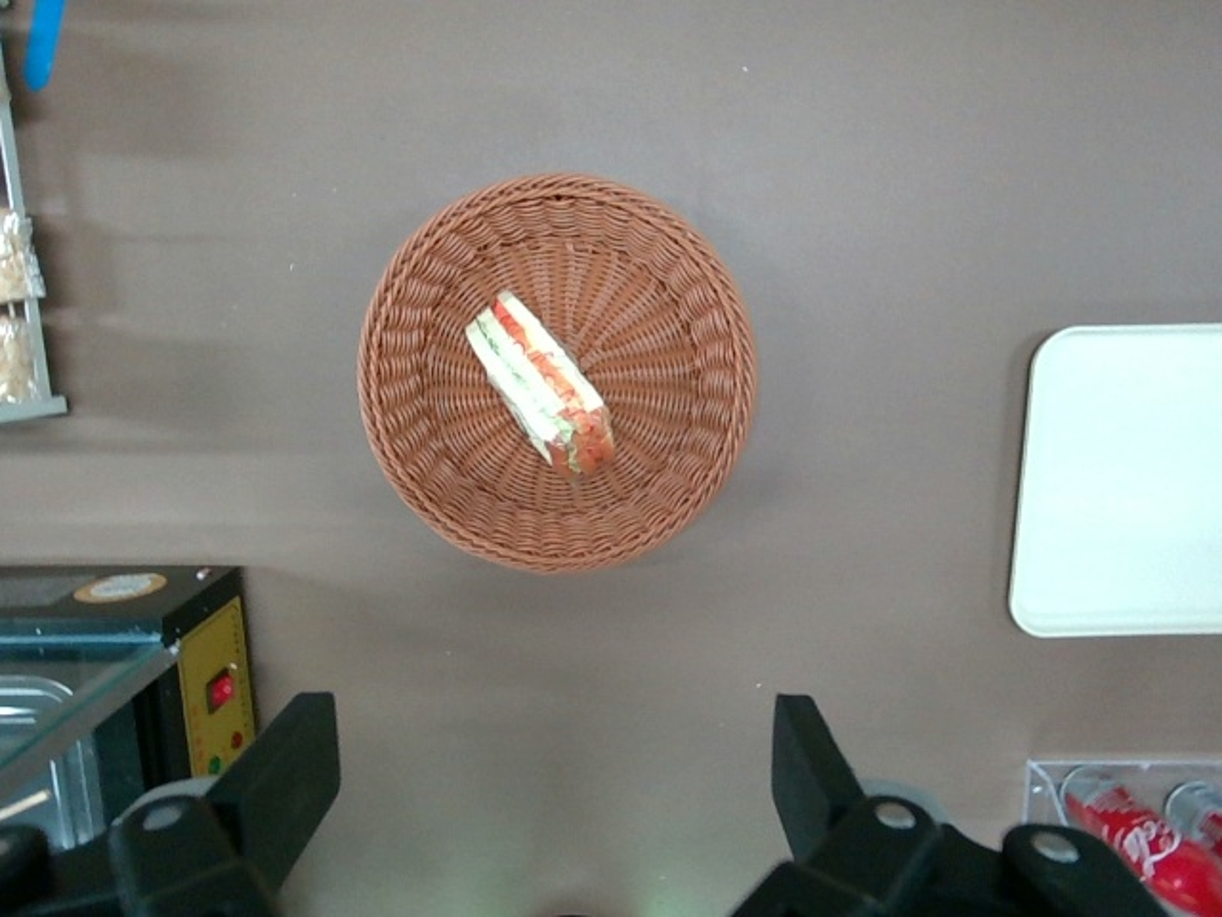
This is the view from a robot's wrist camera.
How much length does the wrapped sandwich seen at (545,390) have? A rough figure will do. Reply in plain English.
I make the wrapped sandwich seen at (545,390) about 0.15 m.
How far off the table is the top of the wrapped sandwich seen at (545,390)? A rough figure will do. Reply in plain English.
Its top is 0.13 m up.
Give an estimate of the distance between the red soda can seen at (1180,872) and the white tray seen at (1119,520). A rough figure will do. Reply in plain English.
The distance is about 0.27 m.
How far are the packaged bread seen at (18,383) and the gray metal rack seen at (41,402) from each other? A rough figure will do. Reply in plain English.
approx 0.02 m
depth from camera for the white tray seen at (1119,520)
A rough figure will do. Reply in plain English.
Approximately 0.63 m.
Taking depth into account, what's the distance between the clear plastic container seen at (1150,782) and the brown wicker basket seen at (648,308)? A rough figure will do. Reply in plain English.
roughly 0.63 m
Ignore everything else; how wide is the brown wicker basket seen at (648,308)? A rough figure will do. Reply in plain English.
Just about 0.29 m.
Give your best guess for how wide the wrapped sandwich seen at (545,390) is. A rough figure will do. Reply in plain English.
Just about 0.05 m.
